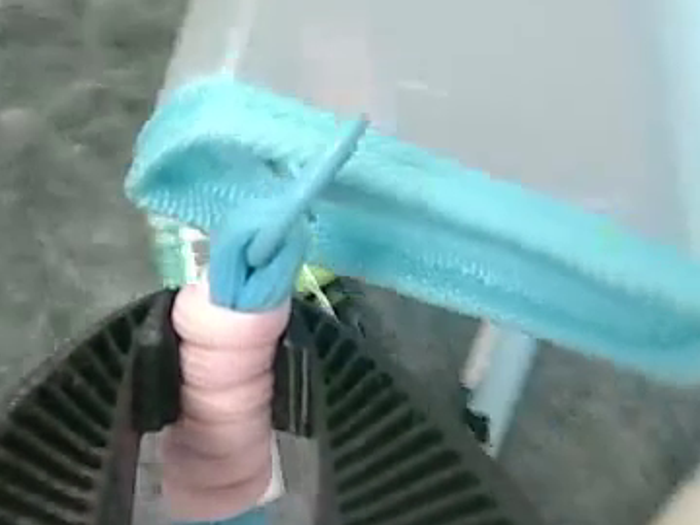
the spot at pixel (x=185, y=454) range from camera:
12.6 cm.
the spot at pixel (x=12, y=341) range from camera:
21.4 cm.
the spot at pixel (x=372, y=364) range from camera:
11.5 cm.
the spot at pixel (x=230, y=510) range from camera:
12.8 cm.
the spot at pixel (x=142, y=345) range from camera:
11.5 cm.
the spot at pixel (x=20, y=267) range from camera:
21.6 cm.
